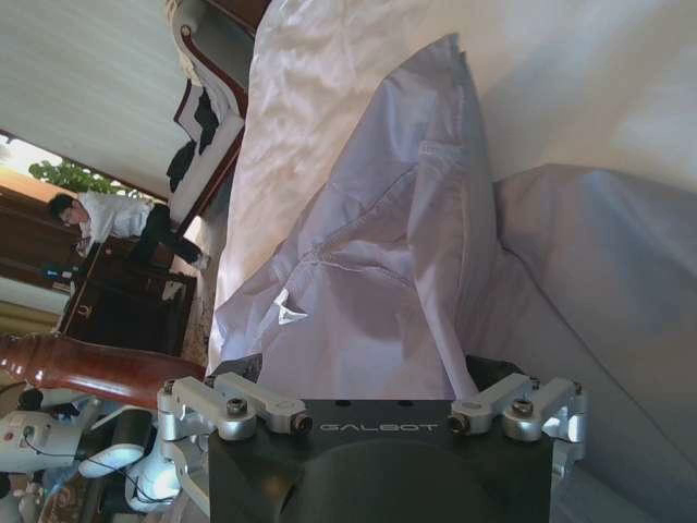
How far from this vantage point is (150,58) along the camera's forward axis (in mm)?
3277

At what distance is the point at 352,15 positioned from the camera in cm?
64.3

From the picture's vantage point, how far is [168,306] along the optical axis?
362.0 centimetres

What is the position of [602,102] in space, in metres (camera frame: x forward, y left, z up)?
(0.251, -0.154, 0.096)

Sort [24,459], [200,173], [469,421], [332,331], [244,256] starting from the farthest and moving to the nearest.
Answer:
[200,173] > [24,459] > [244,256] > [332,331] > [469,421]

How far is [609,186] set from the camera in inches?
8.40

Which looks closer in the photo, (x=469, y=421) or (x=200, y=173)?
(x=469, y=421)

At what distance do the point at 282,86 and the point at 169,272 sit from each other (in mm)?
3118

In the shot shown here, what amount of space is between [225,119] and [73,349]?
2.51 meters

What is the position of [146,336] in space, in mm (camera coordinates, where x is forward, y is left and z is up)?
(3334, 1549, -563)

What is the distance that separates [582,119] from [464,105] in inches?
2.80

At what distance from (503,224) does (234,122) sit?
2.92 meters

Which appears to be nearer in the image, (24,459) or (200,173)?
(24,459)

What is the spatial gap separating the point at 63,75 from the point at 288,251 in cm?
395.9

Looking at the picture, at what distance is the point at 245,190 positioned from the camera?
78.4cm

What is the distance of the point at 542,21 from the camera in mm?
313

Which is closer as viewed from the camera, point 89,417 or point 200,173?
point 89,417

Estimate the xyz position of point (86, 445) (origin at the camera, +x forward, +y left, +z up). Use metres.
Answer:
(2.160, 1.315, -0.925)

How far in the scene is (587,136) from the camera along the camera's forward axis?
251 mm

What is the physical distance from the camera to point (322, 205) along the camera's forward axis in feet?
1.10

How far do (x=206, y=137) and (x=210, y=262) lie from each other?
3.206 feet

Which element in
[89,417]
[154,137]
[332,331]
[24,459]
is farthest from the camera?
[154,137]

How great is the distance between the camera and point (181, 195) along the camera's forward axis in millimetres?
3501
